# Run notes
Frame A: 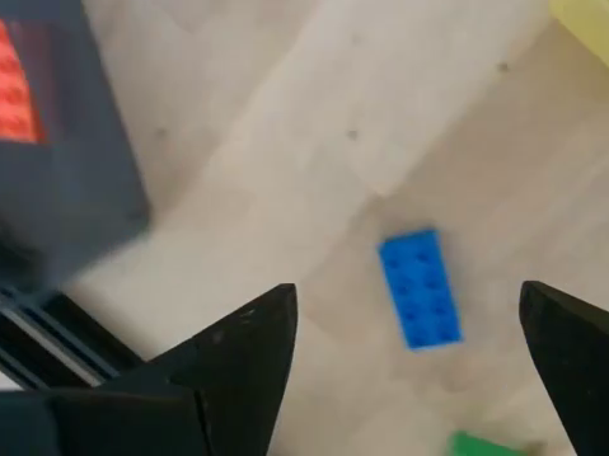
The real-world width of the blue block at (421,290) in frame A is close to 0.032 meters.
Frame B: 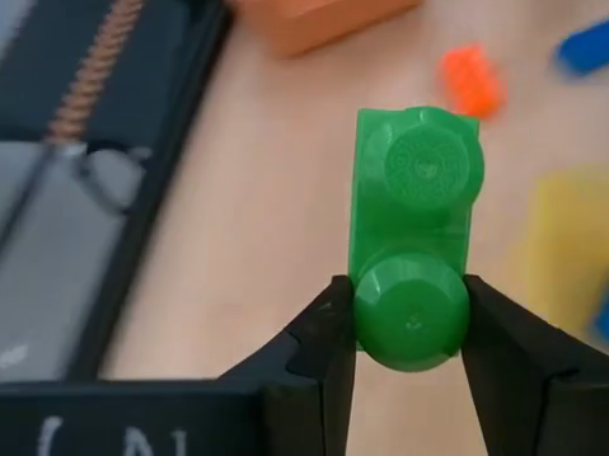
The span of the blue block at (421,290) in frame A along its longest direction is 0.066 meters.
